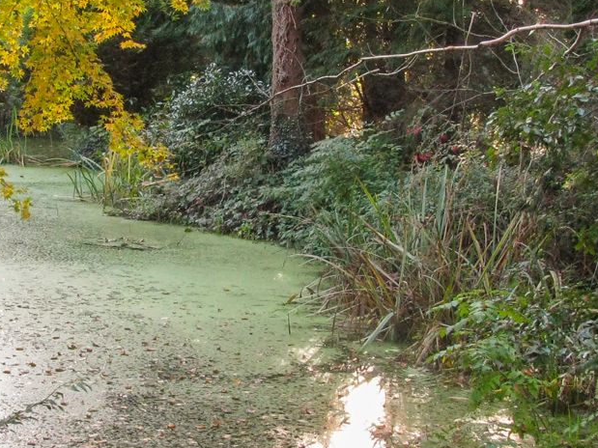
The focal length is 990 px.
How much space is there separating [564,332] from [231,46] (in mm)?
8453

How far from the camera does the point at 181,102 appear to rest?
1041 centimetres

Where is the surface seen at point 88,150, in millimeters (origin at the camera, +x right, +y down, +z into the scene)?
(-2734, -958, 12652)

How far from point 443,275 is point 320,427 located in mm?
1660

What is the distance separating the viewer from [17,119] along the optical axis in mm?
4711

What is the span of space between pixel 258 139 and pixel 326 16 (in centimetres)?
169

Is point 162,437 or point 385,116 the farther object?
point 385,116

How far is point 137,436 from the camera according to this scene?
372 cm

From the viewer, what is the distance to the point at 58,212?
890cm

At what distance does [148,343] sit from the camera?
16.3ft

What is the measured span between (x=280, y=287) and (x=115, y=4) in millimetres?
2550

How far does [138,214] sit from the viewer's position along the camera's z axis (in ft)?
29.9

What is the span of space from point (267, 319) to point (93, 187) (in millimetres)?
4667

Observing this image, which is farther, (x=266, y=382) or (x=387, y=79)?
(x=387, y=79)

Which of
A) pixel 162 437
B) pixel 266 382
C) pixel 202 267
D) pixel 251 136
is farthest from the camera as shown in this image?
pixel 251 136

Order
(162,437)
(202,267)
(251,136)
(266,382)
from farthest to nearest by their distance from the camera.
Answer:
1. (251,136)
2. (202,267)
3. (266,382)
4. (162,437)

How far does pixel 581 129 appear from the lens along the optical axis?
3772 mm

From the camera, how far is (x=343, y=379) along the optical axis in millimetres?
4612

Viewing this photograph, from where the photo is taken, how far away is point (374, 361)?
4962mm

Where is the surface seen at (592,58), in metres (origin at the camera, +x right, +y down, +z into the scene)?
(1.11, -0.63, 3.86)

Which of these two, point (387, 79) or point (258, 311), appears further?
point (387, 79)

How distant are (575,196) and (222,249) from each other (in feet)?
11.2

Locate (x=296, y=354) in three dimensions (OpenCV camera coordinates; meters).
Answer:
(-0.02, 0.65, 4.95)
